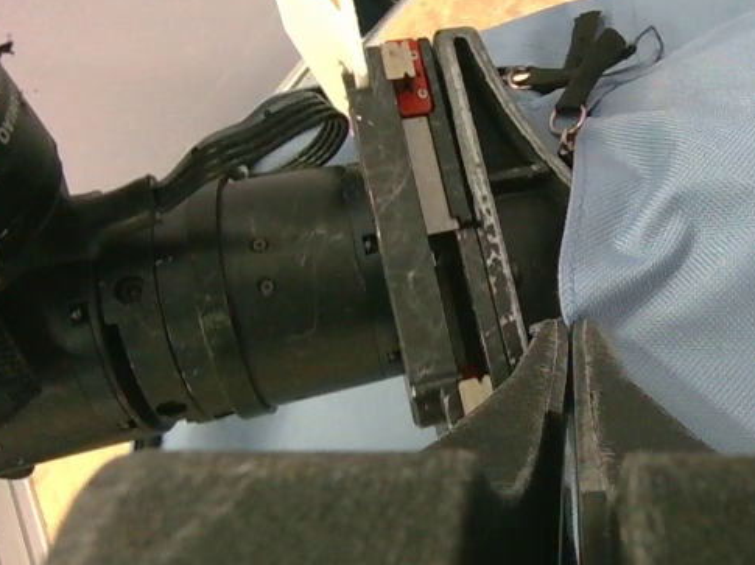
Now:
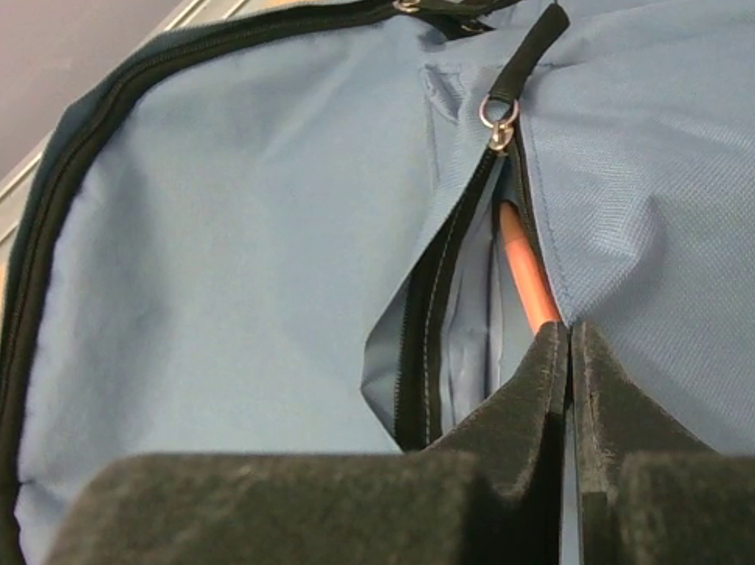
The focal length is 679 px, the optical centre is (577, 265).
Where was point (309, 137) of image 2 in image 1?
hidden
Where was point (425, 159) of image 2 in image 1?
hidden
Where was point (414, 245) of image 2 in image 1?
hidden
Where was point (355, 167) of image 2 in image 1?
hidden
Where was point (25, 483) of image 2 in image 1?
hidden
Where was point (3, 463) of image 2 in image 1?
hidden
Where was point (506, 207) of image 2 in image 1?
hidden
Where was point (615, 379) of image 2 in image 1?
on the gripper
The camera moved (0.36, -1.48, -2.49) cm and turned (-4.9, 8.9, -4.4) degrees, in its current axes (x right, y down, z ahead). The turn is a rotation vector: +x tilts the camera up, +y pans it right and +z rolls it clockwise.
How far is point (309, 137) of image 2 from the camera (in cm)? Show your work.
Same point in image 1: hidden, so can't triangulate
Depth ≈ 28.4 cm
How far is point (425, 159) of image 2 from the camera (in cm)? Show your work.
Same point in image 1: hidden, so can't triangulate
Depth ≈ 26.8 cm
